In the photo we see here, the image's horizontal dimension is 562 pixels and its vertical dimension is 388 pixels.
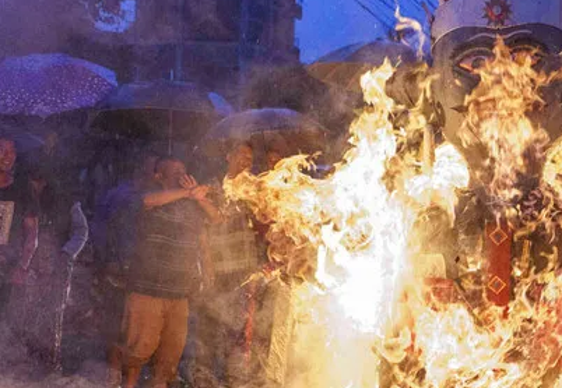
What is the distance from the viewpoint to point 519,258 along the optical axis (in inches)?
127

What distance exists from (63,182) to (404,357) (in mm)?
6600

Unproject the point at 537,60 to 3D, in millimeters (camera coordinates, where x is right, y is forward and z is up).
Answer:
(1093, 3396, 578)

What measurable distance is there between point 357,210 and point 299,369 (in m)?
1.02

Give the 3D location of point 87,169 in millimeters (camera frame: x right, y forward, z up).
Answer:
(-2934, 13700, 344)

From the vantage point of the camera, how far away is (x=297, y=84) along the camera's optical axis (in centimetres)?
1913

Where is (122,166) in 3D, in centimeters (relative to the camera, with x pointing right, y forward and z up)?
(-239, 1353, 39)

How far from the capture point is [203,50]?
2895 cm

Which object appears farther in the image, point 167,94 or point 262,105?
point 262,105

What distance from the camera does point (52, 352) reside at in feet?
26.5

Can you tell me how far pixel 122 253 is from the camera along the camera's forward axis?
7411mm

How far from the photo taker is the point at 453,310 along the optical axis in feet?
10.6

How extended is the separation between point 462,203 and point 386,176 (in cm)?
56

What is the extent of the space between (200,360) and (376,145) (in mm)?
4694

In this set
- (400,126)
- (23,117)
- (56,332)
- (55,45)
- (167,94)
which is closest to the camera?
(400,126)

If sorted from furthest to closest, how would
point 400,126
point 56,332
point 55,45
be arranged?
point 55,45
point 56,332
point 400,126

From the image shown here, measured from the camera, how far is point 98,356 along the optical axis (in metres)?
8.65

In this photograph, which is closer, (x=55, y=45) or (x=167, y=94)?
(x=167, y=94)

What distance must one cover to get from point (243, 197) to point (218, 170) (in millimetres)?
2241

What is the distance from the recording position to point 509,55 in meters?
3.40

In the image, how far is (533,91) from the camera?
3.37 metres

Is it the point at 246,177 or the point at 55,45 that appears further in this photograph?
the point at 55,45

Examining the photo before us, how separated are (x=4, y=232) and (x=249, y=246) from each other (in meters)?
2.00
